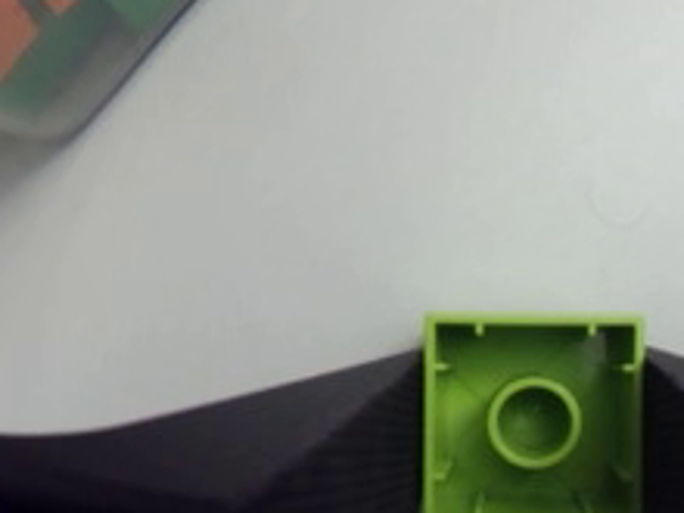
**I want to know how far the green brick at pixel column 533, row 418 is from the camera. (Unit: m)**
About 0.10 m

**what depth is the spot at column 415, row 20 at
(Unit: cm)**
About 13 cm

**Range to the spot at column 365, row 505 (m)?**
About 0.07 m

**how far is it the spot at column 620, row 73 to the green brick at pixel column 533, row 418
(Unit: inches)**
About 3 in

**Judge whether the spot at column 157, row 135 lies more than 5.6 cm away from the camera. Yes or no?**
Yes

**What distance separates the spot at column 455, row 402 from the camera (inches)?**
About 4 in

